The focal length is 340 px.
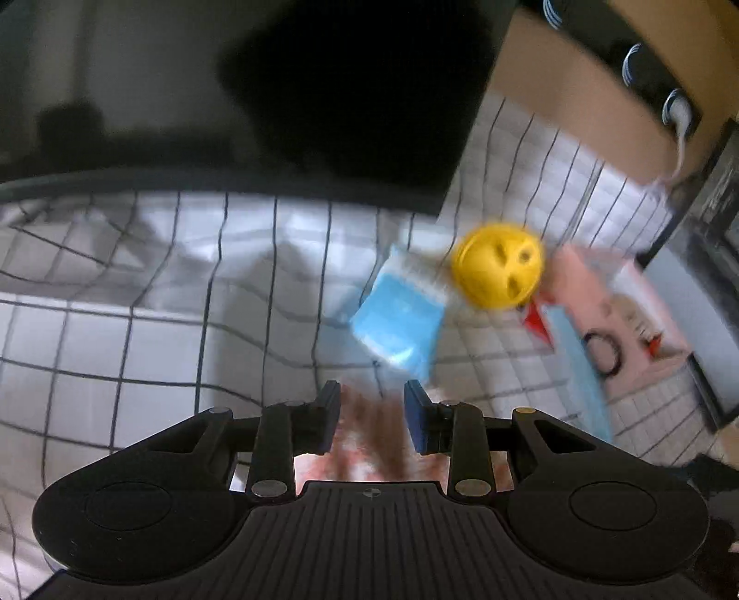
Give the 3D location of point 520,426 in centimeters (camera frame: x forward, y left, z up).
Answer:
(8.1, -4.0, -3.2)

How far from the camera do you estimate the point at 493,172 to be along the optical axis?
37.0 cm

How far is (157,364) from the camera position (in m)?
0.156

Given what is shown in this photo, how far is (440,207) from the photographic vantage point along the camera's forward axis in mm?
254

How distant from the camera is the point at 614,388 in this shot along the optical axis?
12.07 inches

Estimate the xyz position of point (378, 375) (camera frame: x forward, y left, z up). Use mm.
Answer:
(252, -6, -52)

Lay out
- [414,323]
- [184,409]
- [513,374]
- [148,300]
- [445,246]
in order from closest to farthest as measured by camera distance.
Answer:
[184,409], [148,300], [414,323], [513,374], [445,246]

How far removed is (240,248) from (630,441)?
1.413 ft

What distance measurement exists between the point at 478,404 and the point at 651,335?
245mm

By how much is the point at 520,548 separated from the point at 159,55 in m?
0.251

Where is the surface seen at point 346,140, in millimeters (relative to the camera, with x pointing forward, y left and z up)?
(203, 16, 106)

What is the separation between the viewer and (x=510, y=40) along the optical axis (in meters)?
0.276

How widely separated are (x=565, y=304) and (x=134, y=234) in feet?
1.578

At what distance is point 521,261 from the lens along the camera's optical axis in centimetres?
33.0

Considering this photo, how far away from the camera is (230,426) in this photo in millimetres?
83

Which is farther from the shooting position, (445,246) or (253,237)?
(445,246)

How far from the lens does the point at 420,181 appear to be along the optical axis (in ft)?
0.774

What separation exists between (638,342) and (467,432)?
1.091ft

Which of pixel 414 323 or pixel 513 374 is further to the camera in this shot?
pixel 513 374

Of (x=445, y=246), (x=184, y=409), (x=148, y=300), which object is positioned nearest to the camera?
(x=184, y=409)

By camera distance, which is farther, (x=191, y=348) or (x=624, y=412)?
(x=624, y=412)

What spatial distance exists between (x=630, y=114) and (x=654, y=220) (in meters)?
0.200

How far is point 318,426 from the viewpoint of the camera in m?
0.099
